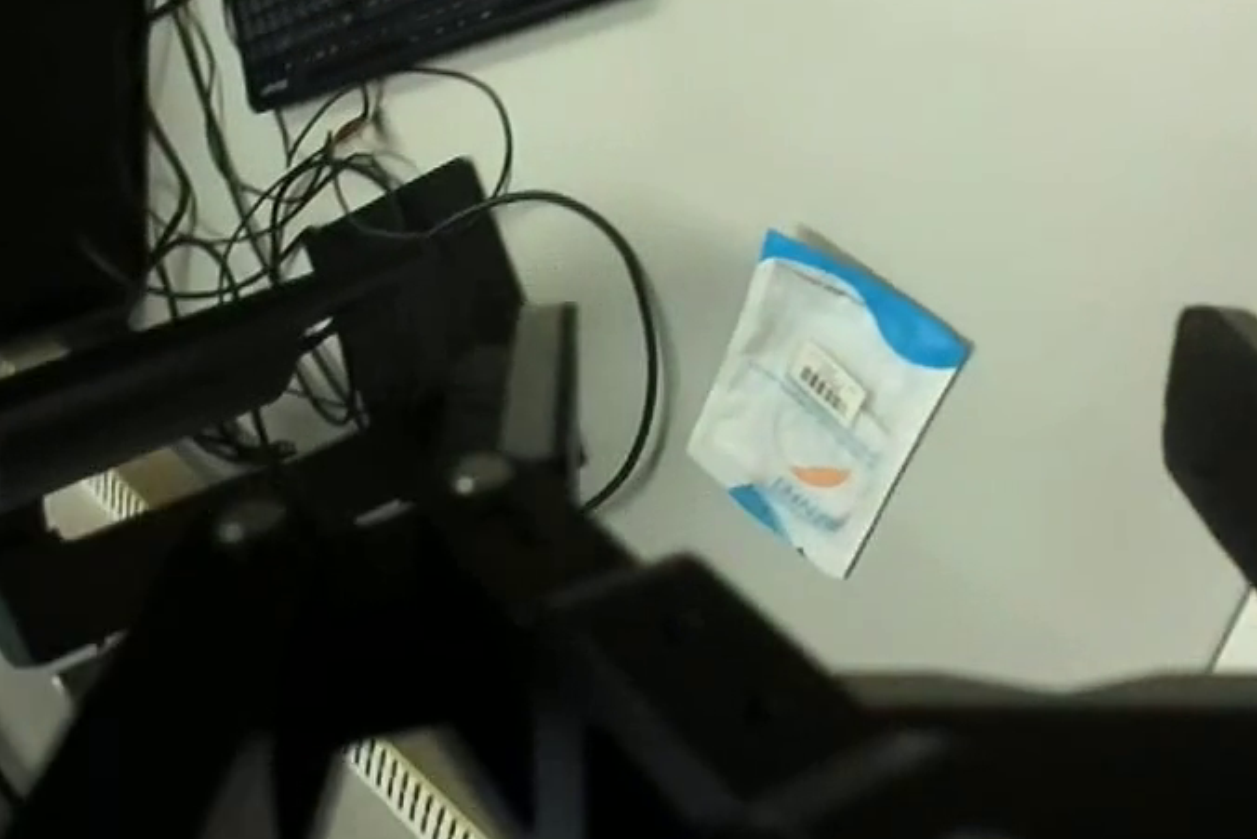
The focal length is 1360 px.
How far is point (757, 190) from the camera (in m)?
0.811
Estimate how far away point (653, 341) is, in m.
0.902
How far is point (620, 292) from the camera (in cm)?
91.7
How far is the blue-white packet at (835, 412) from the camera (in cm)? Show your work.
Actual size ≈ 13.5 cm
Opposite edges: (725, 351), (912, 455)
Size in pixels = sqrt((912 - 725)^2 + (455 - 351)^2) = 214 px
Depth = focal length * actual size / size in pixels = 1360 * 13.5 / 214 = 85.8 cm
